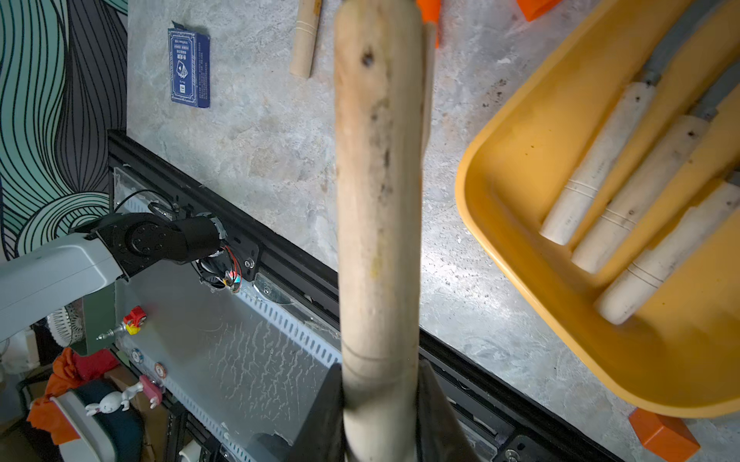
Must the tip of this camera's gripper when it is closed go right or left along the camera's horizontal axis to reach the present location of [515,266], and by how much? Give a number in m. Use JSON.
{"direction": "right", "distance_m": 0.114}

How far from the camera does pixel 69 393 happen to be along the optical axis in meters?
0.71

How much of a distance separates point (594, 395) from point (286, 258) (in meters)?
0.41

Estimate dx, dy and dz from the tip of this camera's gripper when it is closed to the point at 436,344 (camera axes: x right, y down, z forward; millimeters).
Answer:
(78, 92, 246)

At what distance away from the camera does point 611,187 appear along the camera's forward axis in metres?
0.23

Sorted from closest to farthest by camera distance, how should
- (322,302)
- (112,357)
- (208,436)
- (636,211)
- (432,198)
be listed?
(636,211), (432,198), (322,302), (208,436), (112,357)

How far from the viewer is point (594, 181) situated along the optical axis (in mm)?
214

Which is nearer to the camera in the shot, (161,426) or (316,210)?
(316,210)

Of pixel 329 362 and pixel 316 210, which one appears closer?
pixel 316 210

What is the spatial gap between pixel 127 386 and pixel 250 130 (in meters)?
0.87

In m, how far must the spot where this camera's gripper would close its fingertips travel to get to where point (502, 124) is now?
0.19

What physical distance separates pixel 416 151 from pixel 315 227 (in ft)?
1.06

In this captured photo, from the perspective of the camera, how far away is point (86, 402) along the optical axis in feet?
2.35

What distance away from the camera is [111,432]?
68.3 cm

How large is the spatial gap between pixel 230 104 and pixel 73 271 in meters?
0.26

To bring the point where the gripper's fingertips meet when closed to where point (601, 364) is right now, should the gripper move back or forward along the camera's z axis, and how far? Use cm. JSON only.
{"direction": "forward", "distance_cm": 10.9}

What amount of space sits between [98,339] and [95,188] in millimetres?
327

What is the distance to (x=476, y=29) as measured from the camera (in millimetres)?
248

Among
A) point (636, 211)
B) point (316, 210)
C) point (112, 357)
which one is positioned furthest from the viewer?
point (112, 357)

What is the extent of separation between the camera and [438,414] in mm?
67

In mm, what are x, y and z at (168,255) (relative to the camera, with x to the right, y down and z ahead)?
(-280, 34, 348)

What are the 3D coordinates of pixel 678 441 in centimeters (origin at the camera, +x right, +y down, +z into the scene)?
(26.8, 17.7, 23.0)

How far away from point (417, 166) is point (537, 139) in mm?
239

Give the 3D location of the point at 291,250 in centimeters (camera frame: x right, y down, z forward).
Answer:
(-12.9, 3.1, 39.5)

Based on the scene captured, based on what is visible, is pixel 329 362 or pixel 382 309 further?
pixel 329 362

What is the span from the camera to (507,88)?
24.8 cm

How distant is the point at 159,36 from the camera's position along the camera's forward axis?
0.41m
